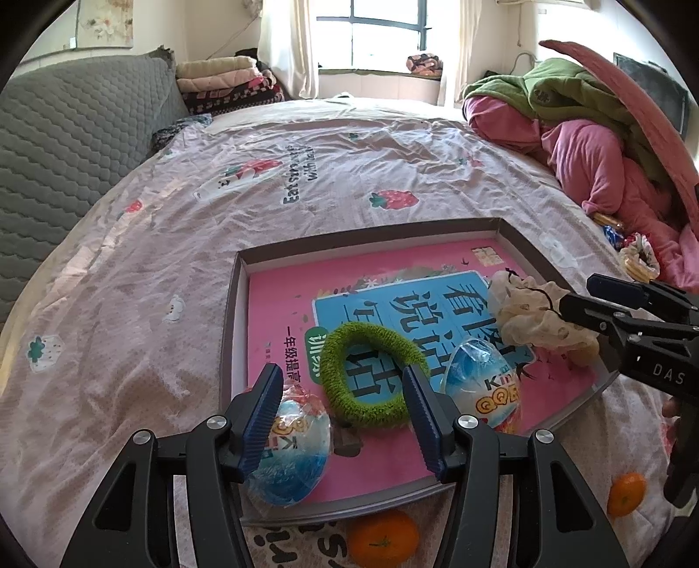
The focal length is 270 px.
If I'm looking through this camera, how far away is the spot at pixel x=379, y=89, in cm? approximately 209.5 cm
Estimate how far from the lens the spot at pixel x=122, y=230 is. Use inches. approximately 12.7 in
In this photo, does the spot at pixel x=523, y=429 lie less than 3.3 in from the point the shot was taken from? no
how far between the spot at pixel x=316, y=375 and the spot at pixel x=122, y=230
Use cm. approximately 40.9 cm
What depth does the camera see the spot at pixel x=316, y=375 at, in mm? approximately 186 mm
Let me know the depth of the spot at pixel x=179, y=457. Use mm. approximately 60 mm
